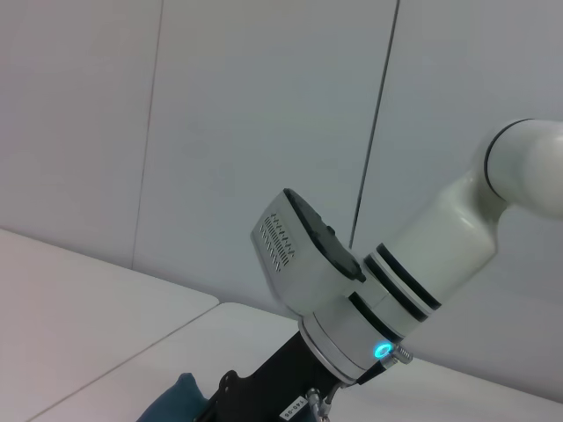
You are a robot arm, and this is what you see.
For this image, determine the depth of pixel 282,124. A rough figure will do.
I'd say 859 mm.

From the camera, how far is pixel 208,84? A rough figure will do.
Maybe 893 mm.

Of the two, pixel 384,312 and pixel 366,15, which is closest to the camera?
Pixel 384,312.

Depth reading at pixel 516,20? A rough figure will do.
730 mm or so.

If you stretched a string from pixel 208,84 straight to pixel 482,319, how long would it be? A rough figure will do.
Around 565 mm, point to point.

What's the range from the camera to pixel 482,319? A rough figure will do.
I'd estimate 794 mm.

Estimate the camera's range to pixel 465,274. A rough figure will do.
I'd estimate 390 mm.

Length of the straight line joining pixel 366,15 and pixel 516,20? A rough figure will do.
205 mm

